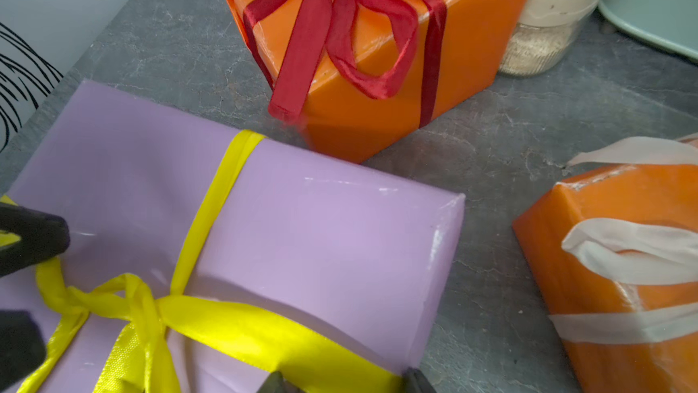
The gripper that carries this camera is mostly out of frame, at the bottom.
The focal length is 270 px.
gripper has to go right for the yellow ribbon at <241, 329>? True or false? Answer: False
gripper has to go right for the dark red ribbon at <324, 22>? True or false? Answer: False
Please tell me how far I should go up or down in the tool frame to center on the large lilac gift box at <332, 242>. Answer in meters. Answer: It's 0.035 m up.
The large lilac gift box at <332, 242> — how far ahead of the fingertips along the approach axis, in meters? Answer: Around 0.033 m to go.
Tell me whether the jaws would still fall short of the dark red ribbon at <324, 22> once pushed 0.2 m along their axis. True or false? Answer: False
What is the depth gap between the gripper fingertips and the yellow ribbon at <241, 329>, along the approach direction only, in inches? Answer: It's 0.4 in.
